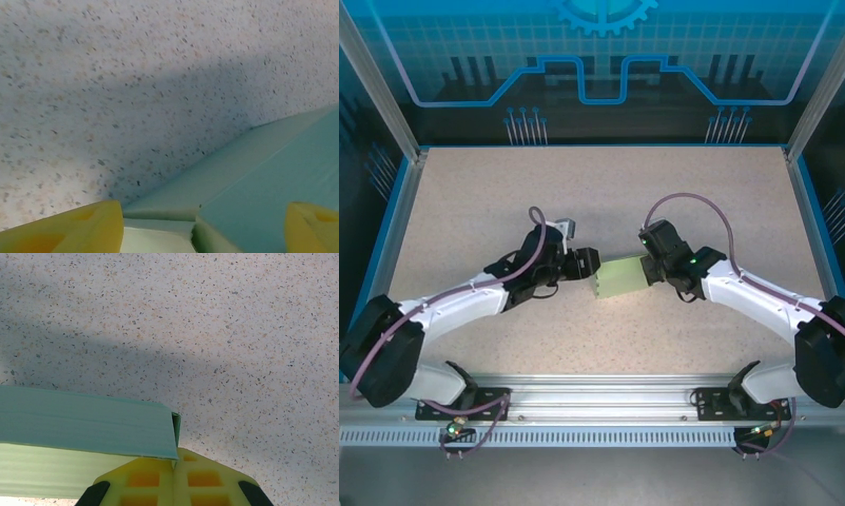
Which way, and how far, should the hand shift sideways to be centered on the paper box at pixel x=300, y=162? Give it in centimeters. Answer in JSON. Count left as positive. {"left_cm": -4.5}
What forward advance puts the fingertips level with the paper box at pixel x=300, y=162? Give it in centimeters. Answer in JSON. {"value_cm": 4.7}
